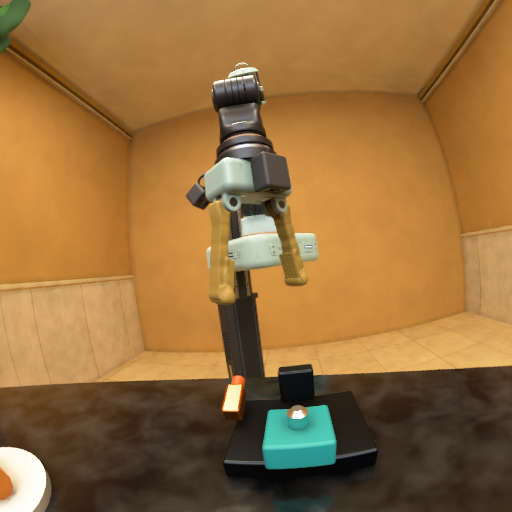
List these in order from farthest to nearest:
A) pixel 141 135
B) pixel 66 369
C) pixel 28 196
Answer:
pixel 141 135
pixel 66 369
pixel 28 196

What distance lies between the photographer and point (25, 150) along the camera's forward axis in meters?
1.176

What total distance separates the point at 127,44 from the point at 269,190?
2.443 metres

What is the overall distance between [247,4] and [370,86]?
1912 mm

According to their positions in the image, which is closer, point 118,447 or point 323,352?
point 118,447

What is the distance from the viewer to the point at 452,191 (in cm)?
225.3

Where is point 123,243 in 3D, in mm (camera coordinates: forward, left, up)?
(2629, 1622, 153)

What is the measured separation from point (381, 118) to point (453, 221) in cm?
157.4

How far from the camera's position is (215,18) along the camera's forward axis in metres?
1.289

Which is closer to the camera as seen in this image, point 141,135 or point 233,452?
point 233,452

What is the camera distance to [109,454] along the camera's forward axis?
0.145 metres

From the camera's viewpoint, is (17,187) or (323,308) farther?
(323,308)

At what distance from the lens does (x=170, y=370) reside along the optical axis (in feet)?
6.874

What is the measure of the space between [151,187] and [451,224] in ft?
12.427

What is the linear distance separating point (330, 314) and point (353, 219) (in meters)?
1.053

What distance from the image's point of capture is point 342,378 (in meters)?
0.283

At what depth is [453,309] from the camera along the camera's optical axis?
7.298ft

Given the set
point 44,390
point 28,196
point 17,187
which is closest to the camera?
point 44,390

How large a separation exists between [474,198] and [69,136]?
4.395 meters

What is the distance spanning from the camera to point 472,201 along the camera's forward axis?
1.917 metres

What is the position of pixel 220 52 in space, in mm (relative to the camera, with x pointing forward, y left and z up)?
(1727, 345, 1981)

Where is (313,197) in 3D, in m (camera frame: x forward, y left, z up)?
(2.489, -0.621, 0.632)

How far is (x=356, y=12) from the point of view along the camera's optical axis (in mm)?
1189
